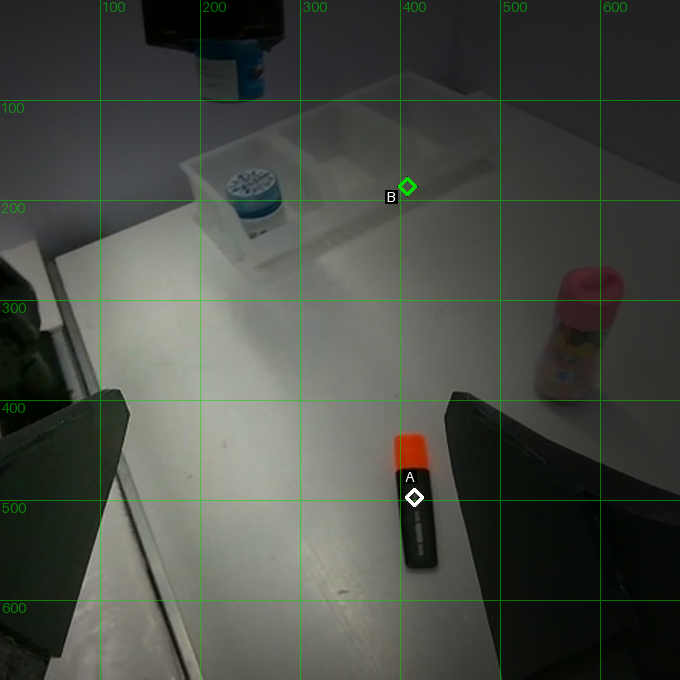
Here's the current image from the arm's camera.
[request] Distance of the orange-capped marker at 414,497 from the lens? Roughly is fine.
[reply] Approximately 42 cm.
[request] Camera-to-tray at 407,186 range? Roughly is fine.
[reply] Approximately 68 cm.
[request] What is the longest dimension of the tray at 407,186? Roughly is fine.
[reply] Approximately 39 cm.
